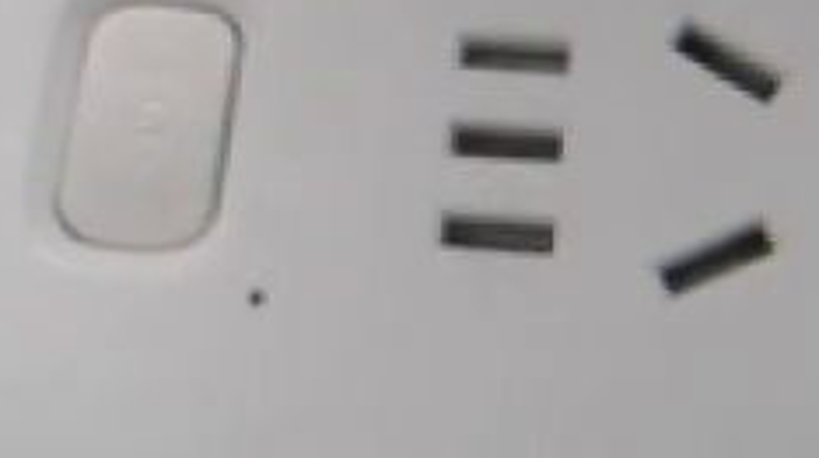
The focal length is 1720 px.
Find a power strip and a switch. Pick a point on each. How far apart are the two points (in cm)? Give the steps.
Power strip: at (439, 267), depth ≈ 11.2 cm
Switch: at (152, 110), depth ≈ 11.8 cm
Gap in the image plane ≈ 2.2 cm
Depth gap = 11.8 - 11.2 = 0.6 cm
Distance = sqrt(gap in the image plane^2 + depth gap^2) = sqrt(2.2^2 + 0.6^2) = 2.3 cm
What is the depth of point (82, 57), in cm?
12.1
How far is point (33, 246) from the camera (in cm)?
11.6
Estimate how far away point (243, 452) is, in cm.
10.9
